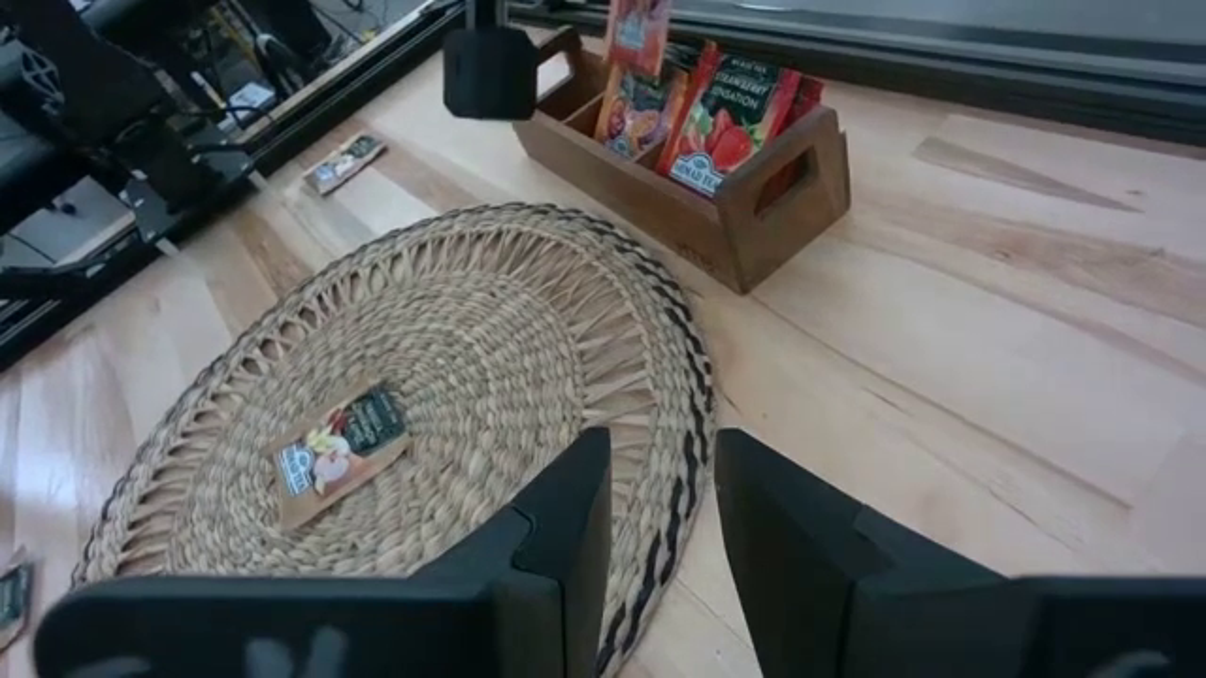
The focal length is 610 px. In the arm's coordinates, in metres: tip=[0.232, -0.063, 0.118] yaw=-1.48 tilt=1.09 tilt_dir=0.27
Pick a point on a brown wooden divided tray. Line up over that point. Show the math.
Brown wooden divided tray: at (686, 215)
Spot straight below the gripper: (762, 633)
Gap right in the image ≈ -0.004 m
Gap up in the image ≈ 0.182 m
Image right, in the arm's axes = (cos(yaw), sin(yaw)) = (cos(-1.48), sin(-1.48)) = (0.091, -0.996)
Image up, in the arm's axes = (-sin(yaw), cos(yaw)) = (0.996, 0.091)
Move = gap right × image right + gap up × image up = -0.004 × (0.091, -0.996) + 0.182 × (0.996, 0.091) = (0.181, 0.021) m
Target = tip + move = (0.232, -0.063) + (0.181, 0.021) = (0.413, -0.042) m
Length of the move = √(0.181² + 0.021²) = 0.182 m
Lined up before moving (within 0.02 m)? 0.182 ≥ 0.02, so no
